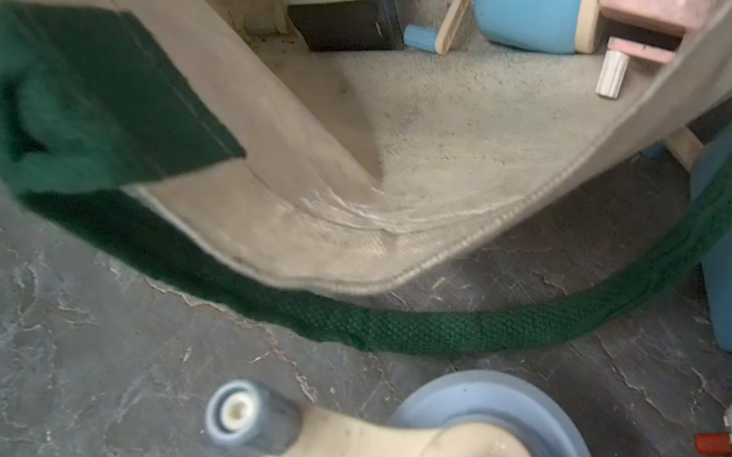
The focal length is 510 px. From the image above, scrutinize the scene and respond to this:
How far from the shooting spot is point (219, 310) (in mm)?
229

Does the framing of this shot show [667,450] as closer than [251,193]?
No

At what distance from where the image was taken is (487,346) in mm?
186

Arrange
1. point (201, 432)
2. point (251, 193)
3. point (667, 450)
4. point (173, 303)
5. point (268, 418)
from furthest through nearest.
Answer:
point (173, 303) → point (201, 432) → point (667, 450) → point (251, 193) → point (268, 418)

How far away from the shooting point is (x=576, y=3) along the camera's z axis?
0.236 metres

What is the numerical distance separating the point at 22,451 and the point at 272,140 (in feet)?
0.511

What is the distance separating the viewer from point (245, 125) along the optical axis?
142 millimetres

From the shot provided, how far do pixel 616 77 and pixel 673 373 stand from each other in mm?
131

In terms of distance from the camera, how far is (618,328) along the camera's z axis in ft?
0.613

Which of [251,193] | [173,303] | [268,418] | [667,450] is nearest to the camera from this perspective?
[268,418]

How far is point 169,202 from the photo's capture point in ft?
0.338

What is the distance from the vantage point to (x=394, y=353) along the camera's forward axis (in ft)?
0.660

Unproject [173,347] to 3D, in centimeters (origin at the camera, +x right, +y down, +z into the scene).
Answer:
(-7.5, 4.5, 22.4)

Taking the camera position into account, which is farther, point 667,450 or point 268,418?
point 667,450

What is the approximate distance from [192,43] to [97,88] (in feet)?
0.149

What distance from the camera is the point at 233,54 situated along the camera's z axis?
0.161m

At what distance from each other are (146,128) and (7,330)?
182 mm

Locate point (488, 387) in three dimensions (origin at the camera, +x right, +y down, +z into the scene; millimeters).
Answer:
(30, 35, 116)

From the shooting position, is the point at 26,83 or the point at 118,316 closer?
the point at 26,83

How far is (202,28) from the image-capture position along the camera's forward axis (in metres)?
0.157

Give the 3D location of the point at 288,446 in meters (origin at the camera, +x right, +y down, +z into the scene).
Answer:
(-0.014, 0.041, 0.105)

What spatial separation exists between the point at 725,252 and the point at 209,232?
165mm

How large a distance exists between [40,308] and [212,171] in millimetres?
173
